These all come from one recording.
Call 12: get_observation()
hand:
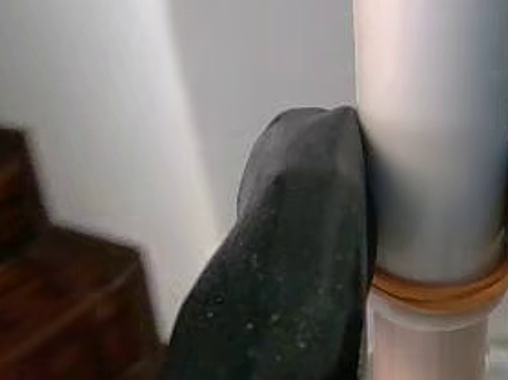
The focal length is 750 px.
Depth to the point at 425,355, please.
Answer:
Around 10.8 cm
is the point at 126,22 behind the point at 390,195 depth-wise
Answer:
Yes
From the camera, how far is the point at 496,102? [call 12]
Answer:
Around 8.1 cm
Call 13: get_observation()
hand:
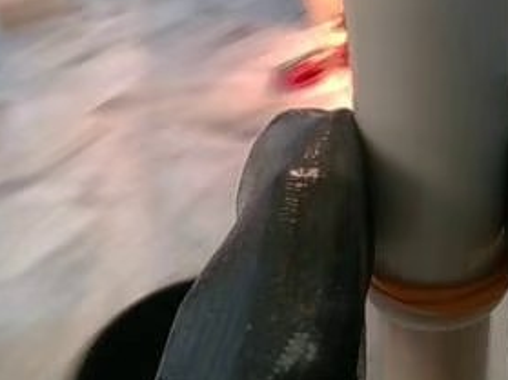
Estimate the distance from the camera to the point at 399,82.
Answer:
Around 8.0 cm
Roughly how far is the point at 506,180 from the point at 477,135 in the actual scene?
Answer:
Around 1.0 cm
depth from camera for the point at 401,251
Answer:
Around 9.5 cm
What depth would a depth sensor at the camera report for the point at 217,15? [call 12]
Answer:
Around 89.2 cm
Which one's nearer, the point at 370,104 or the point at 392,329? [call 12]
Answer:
The point at 370,104
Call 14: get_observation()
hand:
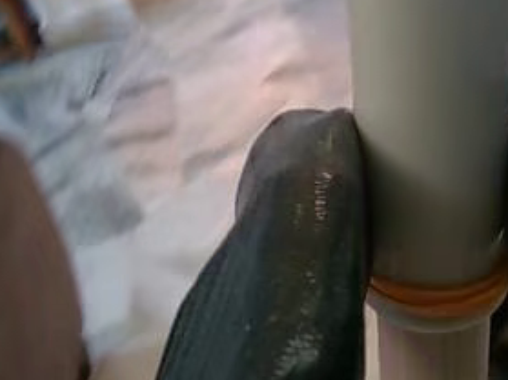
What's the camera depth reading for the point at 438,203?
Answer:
Around 8.8 cm
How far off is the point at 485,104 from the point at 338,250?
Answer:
Around 2.8 cm
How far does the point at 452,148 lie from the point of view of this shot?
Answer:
Around 8.4 cm
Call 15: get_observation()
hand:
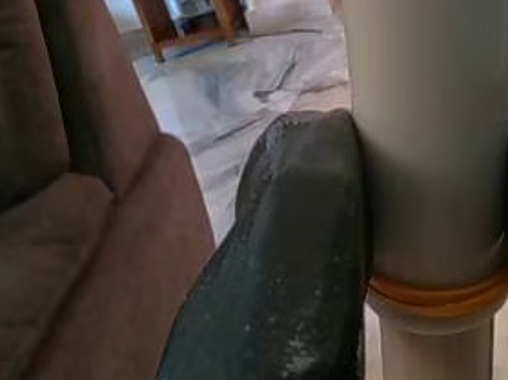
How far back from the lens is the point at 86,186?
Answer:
Around 97.8 cm
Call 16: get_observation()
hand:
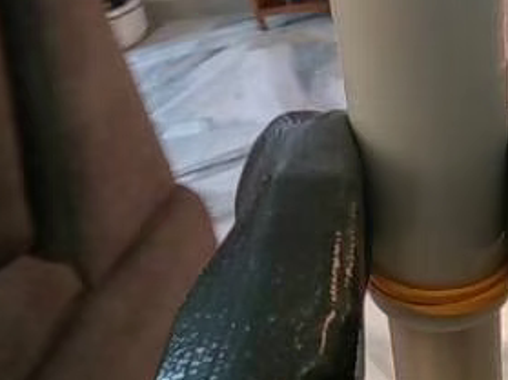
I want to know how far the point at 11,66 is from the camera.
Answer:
Around 76.3 cm
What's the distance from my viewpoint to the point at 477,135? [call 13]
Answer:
Around 8.3 cm
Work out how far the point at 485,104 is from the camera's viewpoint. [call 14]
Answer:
Around 8.2 cm
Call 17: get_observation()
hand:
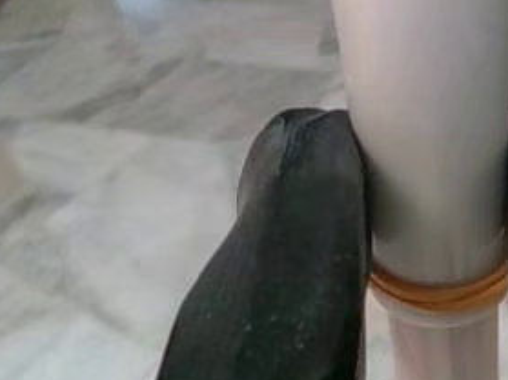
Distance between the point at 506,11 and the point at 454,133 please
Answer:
Around 1.5 cm
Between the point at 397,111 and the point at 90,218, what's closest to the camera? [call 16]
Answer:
The point at 397,111
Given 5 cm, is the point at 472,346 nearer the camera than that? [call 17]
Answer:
No
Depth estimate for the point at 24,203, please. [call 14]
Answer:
Around 113.1 cm
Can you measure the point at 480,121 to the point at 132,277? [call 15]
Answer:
Around 94.4 cm
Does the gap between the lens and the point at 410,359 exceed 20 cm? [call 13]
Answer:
No
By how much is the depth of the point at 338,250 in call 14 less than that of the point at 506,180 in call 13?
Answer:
2.1 cm
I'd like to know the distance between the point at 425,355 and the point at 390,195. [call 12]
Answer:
Around 3.0 cm
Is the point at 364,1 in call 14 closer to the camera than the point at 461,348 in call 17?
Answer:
Yes
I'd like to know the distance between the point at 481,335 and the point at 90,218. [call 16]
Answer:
Around 73.5 cm
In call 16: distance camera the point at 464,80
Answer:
Around 7.9 cm
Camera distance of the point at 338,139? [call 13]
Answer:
Around 8.5 cm
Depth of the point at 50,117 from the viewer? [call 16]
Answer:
Around 77.9 cm
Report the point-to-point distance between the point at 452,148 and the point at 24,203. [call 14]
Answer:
Around 110.2 cm
